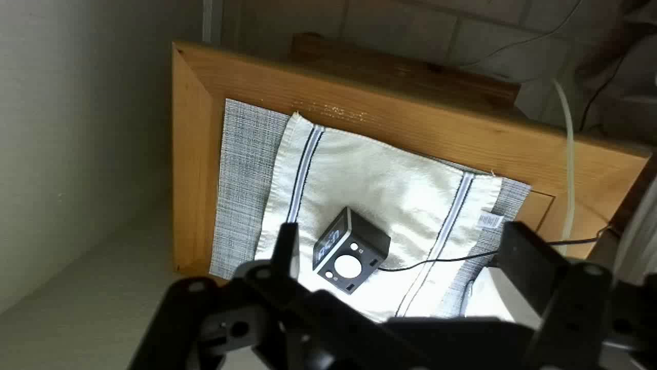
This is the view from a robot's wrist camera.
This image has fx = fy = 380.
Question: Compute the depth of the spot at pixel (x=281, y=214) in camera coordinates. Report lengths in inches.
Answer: 23.8 inches

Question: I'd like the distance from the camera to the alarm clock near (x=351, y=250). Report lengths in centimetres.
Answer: 53.0 centimetres

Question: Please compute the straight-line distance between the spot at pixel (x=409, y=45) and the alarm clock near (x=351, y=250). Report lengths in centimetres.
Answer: 81.0 centimetres

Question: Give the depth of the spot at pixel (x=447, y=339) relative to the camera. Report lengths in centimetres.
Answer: 8.9 centimetres

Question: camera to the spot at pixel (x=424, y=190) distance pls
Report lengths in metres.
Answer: 0.538 metres

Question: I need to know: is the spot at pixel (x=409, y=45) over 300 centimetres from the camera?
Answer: No

